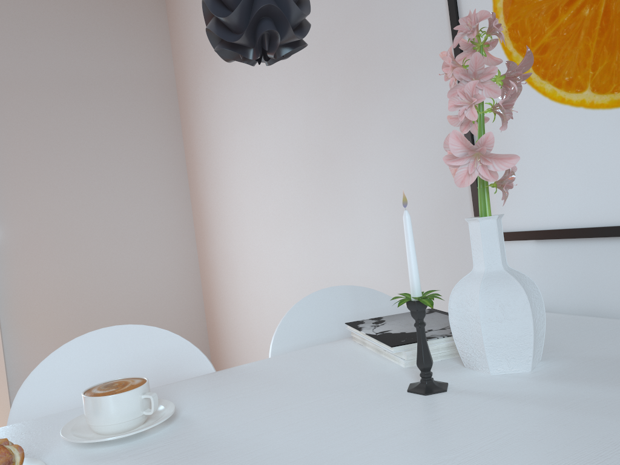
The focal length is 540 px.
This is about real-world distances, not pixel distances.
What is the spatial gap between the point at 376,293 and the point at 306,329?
22 centimetres

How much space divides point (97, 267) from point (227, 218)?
0.85 metres

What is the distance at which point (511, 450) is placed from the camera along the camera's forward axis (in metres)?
0.57

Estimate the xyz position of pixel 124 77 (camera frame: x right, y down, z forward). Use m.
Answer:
(-1.01, -0.89, 3.20)

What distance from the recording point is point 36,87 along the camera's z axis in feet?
9.74

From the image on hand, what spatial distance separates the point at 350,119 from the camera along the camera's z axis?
1798mm

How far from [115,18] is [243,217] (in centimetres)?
153

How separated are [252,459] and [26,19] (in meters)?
3.08

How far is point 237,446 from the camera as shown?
0.67m

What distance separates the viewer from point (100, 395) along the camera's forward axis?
29.5 inches

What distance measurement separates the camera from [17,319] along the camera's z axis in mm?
2862

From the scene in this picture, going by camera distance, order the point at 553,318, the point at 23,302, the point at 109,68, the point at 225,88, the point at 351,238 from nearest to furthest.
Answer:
the point at 553,318
the point at 351,238
the point at 225,88
the point at 23,302
the point at 109,68

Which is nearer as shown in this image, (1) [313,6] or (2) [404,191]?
(2) [404,191]

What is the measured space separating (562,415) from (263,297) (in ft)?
6.52

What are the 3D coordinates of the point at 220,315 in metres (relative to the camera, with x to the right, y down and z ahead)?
(-0.43, 0.51, 3.12)

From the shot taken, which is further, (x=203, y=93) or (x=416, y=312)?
(x=203, y=93)

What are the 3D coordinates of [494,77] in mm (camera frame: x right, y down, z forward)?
(333, -247, 889)

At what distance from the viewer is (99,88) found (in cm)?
313

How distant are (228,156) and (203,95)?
45 cm

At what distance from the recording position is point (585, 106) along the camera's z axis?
3.56ft

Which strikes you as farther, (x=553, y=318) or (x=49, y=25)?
(x=49, y=25)

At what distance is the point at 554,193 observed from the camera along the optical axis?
3.83 ft

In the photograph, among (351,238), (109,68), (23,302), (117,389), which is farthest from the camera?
(109,68)
